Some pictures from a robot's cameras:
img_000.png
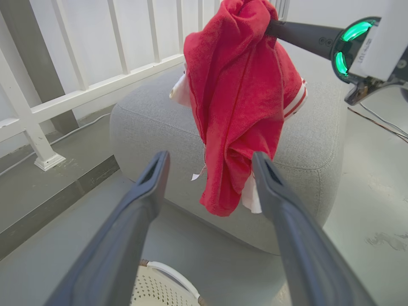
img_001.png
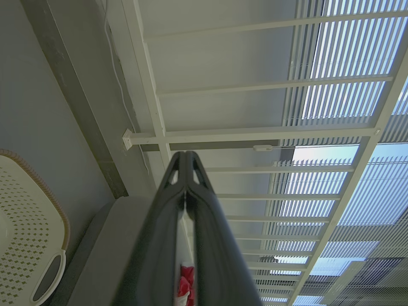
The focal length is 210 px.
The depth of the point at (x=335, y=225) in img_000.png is 614 mm.
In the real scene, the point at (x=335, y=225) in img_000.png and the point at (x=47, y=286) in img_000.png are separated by 769 mm, point to point.
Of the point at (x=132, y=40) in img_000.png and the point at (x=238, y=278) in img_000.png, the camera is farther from the point at (x=132, y=40) in img_000.png.
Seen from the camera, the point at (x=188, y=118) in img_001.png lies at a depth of 1070 mm.
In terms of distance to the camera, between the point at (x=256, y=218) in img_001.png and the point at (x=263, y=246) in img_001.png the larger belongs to the point at (x=263, y=246) in img_001.png.
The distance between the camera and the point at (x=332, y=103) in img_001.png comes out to 858 mm.
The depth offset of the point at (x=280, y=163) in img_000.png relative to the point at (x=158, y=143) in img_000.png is -89 mm.
